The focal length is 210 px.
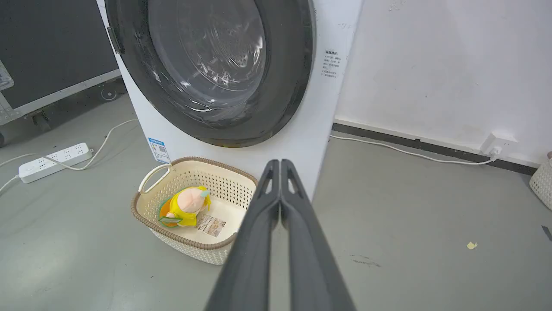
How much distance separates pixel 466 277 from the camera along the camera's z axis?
547 mm

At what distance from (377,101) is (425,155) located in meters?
0.332

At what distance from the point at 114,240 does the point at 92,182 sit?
0.304 metres

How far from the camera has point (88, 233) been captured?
0.602 metres

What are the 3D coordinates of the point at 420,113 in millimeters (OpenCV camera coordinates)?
(617, -166, 887)

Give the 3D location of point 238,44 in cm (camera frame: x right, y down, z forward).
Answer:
(-8.1, -23.7, 46.2)

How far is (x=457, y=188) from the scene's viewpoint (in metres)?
0.800

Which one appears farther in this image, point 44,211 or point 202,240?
point 44,211

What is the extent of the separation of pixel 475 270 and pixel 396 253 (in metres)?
0.219

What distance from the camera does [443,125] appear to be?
0.882 meters

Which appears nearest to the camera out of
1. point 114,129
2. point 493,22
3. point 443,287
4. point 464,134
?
point 443,287

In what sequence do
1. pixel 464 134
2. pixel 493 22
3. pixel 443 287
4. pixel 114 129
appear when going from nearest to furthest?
pixel 443 287 < pixel 493 22 < pixel 464 134 < pixel 114 129

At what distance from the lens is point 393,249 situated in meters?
0.611

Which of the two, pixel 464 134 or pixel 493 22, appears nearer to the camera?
pixel 493 22

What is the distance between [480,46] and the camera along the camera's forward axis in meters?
0.689

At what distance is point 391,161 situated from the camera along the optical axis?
913 millimetres

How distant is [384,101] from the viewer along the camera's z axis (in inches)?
35.77

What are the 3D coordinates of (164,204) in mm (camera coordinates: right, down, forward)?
(-322, 149, 607)

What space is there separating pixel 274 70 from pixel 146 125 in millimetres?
513

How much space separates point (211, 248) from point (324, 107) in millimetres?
382

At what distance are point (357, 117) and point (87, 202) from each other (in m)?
1.115

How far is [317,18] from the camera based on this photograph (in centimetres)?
35.6

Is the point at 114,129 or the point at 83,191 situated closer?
the point at 83,191
